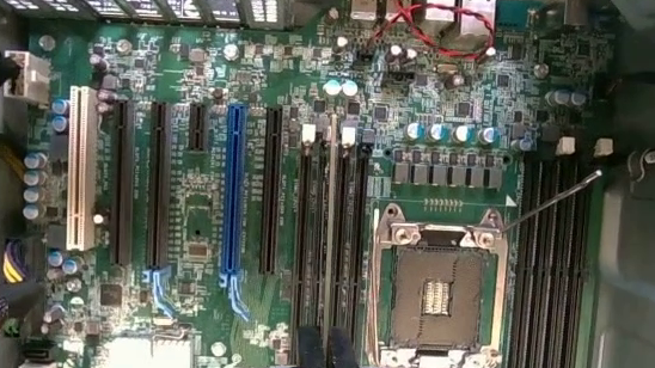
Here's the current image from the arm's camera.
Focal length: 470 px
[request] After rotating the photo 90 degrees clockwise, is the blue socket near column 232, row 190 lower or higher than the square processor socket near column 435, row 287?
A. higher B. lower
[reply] A.
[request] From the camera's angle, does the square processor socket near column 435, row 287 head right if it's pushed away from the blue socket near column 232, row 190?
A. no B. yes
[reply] B.
